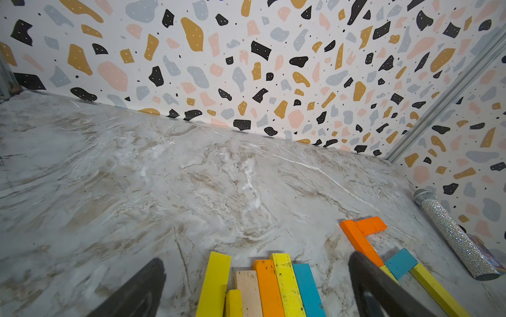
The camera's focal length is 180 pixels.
Along the direction of approach, how far does the deep yellow block seen at x=211, y=302 lie ahead of the tips?
54 millimeters
lateral offset of the deep yellow block seen at x=211, y=302 from the gripper fingers?
left by 44 millimeters
Determine, in the wrist camera frame, whether the TCP must shift up or down to point straight at the deep yellow block seen at x=211, y=302.
down
